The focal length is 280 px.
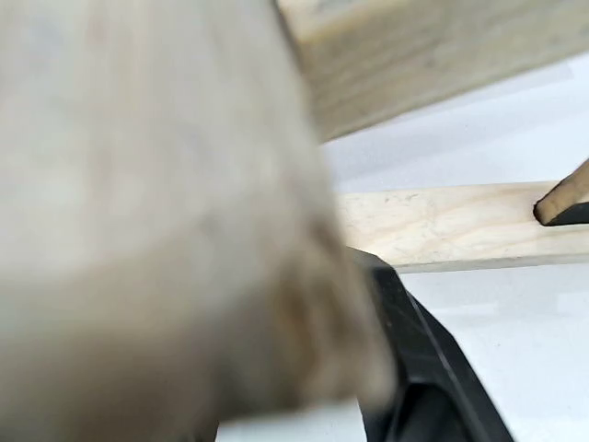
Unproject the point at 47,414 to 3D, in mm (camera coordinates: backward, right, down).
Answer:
(-75, -67, 48)

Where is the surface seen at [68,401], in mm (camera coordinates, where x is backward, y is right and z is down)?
(-73, -59, 43)

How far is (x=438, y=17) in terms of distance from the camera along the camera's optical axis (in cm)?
6.6

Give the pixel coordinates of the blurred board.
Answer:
[157, 202]

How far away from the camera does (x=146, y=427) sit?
0.249 feet

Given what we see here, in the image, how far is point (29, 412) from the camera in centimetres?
7.5

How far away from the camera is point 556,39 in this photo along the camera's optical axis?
0.238 ft

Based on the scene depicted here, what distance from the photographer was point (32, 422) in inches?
2.98

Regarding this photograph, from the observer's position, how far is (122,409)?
0.08 meters

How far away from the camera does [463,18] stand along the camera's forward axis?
68mm

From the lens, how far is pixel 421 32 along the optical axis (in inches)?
2.57

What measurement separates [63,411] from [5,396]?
29mm

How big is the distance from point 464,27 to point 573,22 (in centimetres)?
2.9
